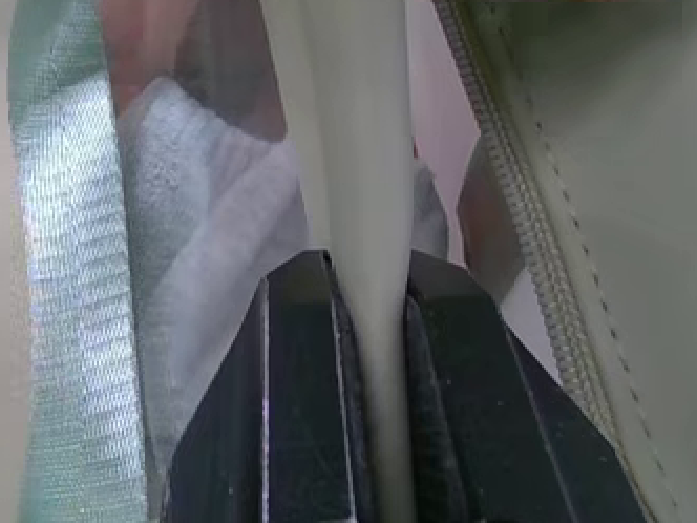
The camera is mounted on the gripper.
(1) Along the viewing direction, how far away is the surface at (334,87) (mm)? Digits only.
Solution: 85
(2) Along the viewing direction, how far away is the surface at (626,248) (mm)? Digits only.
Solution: 97
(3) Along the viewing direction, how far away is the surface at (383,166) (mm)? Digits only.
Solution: 83
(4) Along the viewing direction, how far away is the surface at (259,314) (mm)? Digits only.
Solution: 74
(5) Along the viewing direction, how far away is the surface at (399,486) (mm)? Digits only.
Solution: 70
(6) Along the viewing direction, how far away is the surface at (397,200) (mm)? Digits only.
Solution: 82
